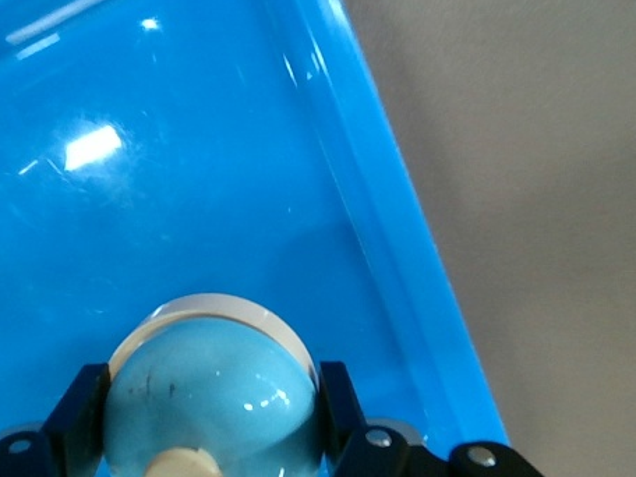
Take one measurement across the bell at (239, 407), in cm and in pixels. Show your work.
Real size: about 5.4 cm
Endpoints: (105, 407), (320, 407)
Apparent size = 320 - 105 = 215 px
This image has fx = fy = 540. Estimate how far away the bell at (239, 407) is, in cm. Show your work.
Distance from the camera = focal length * real size / apparent size = 540 * 5.4 / 215 = 13.6 cm
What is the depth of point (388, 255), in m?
0.188
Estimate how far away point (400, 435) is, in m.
0.114
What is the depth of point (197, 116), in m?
0.215
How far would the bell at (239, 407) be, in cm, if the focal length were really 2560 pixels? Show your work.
Distance from the camera = focal length * real size / apparent size = 2560 * 5.4 / 215 = 64.3 cm
